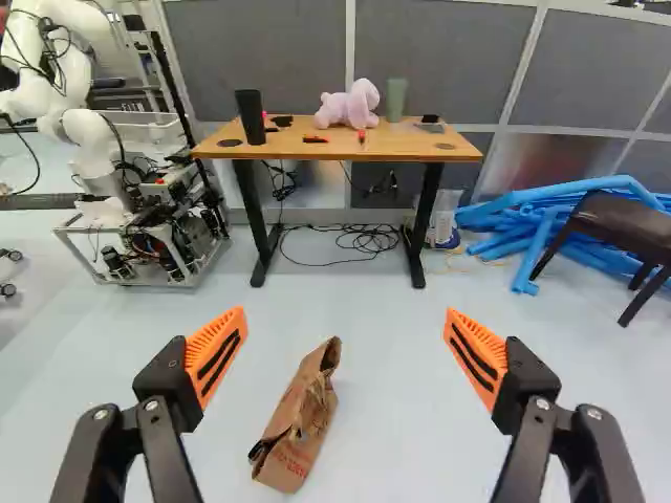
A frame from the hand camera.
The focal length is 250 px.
The actual distance between the green cup at (395, 101) and the pink plush toy at (348, 105) is close to 265 mm.
The segment joining the black cup at (251, 116) and the wooden table at (404, 149) has a length of 539 mm.
Between the green cup at (395, 101) and the wooden table at (404, 149), the one that comes first in depth is the wooden table.
